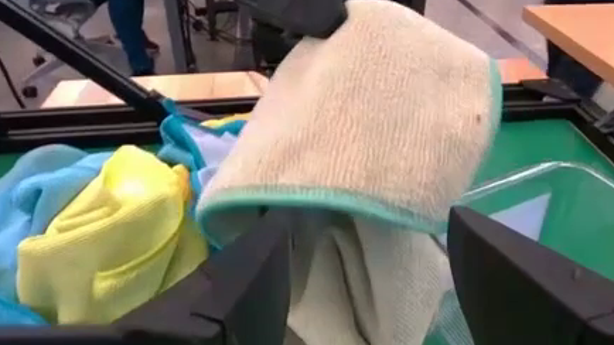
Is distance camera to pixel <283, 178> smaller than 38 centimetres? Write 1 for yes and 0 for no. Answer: 1
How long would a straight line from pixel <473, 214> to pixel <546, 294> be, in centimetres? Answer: about 3.5 centimetres
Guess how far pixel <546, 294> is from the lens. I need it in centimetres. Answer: about 6.6 centimetres
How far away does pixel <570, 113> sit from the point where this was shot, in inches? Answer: about 22.8 inches
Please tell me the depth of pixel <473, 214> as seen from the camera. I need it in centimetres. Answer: about 10.0 centimetres
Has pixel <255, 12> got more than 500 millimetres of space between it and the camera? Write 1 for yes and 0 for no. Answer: 0
